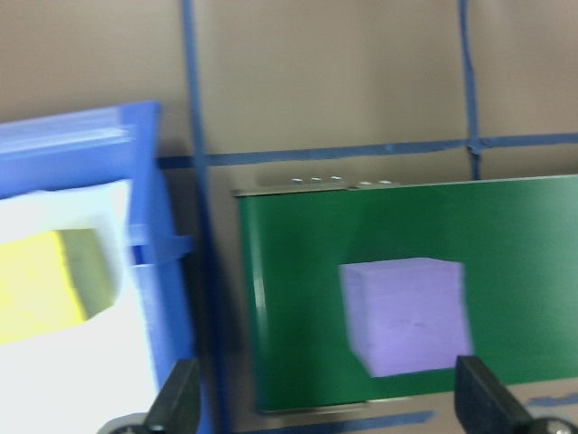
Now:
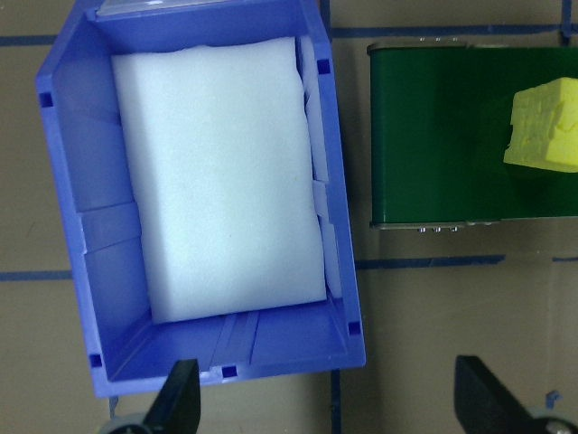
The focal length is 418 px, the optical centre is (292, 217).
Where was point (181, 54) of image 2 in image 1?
[8, 205]
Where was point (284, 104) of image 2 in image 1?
hidden
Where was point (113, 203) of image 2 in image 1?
out of view
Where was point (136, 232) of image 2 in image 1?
out of view
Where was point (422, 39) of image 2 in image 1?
[311, 164]
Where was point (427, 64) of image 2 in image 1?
[302, 212]
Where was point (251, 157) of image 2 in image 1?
[102, 325]
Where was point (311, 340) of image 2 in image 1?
out of view
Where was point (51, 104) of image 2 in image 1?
out of view
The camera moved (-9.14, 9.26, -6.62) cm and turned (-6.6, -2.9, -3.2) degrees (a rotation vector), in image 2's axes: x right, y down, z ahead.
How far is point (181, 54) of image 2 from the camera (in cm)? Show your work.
Same point in image 1: (8, 205)
Lens distortion: small
With the camera's turn undone = (8, 205) rotated by (6.6, 2.9, 3.2) degrees = (37, 143)
Shift in x = 37 - 181 = -144 px
Pixels from centre = 37 - 292 = -255 px
Depth = (focal length · move right - pixels from centre · move ahead) / shift = (418 · (-9.14) - (-255) · (-6.62)) / (-144) = (-3820.52 - 1688.1) / (-144) = -5508.62 / (-144) = 38.3 cm
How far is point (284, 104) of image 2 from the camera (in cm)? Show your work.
Same point in image 1: hidden, so can't triangulate
Estimated depth ≈ 39.0 cm
